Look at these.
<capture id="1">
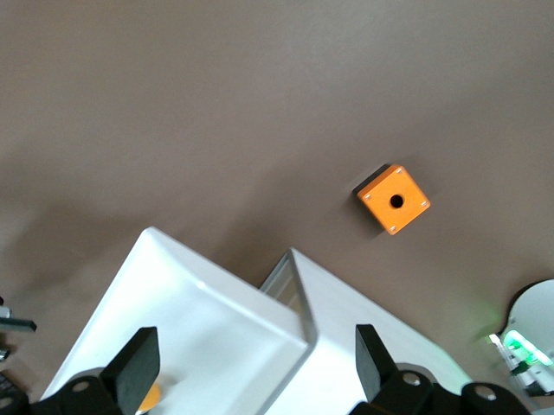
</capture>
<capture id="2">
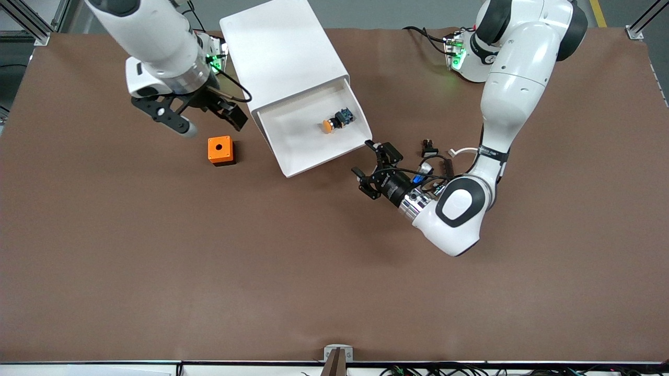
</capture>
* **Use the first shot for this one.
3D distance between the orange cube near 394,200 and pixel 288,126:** 197 millimetres
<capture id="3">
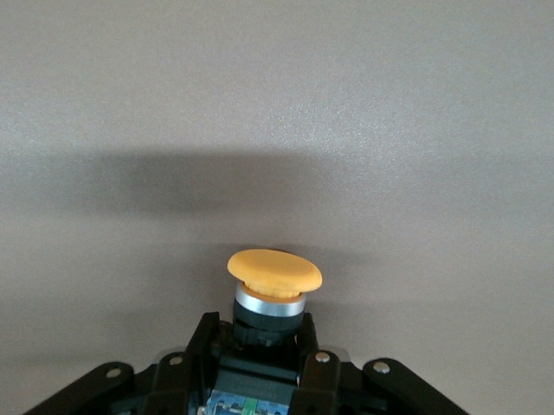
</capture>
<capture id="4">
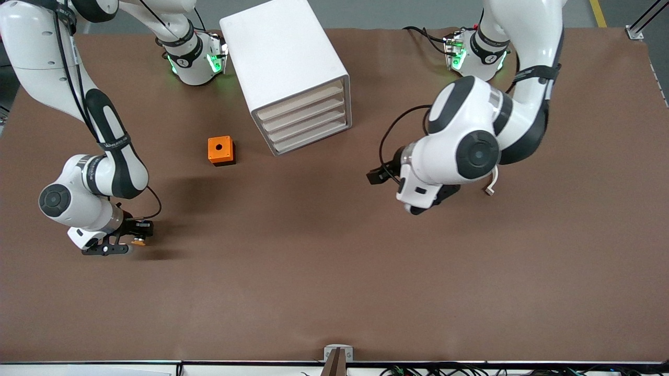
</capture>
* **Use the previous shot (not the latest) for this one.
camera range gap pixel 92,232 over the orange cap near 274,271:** 25 millimetres
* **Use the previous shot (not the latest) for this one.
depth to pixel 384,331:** 171 millimetres
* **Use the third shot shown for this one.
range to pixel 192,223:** 161 millimetres
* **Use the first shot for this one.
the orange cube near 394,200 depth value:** 499 millimetres
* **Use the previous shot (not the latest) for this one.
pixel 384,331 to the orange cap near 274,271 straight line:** 76 millimetres
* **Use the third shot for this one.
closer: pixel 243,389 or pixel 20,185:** pixel 243,389
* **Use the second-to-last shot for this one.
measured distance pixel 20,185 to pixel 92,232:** 39 millimetres
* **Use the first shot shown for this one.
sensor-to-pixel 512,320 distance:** 588 millimetres
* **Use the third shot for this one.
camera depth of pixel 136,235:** 161 millimetres
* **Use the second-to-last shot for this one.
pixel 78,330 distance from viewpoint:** 167 millimetres
